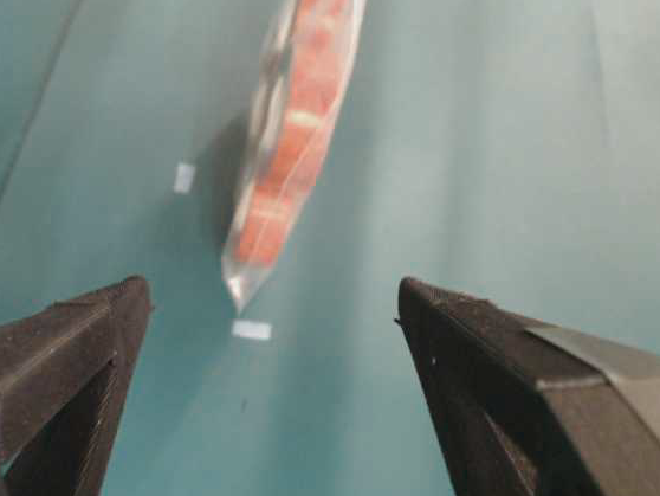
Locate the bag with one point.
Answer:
[291, 130]

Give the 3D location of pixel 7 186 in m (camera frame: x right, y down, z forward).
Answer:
(-0.147, -0.028, 0.337)

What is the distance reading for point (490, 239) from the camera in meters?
0.385

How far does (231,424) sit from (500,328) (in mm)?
218

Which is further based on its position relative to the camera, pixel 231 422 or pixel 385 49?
pixel 385 49

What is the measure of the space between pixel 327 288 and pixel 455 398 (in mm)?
221

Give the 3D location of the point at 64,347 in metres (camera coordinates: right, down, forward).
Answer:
(-0.036, 0.014, 0.102)

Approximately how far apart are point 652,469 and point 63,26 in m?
0.393

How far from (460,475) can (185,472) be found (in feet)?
0.626

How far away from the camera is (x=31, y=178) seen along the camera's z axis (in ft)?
1.122

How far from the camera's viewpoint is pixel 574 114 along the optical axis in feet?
1.482

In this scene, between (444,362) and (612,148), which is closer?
(444,362)

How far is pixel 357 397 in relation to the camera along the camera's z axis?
326 mm

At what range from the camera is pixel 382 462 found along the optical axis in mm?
313

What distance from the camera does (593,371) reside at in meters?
0.087

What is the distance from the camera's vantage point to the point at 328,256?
0.359 metres

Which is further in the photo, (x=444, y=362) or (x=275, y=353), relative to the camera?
(x=275, y=353)

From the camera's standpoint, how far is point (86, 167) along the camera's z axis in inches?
13.83
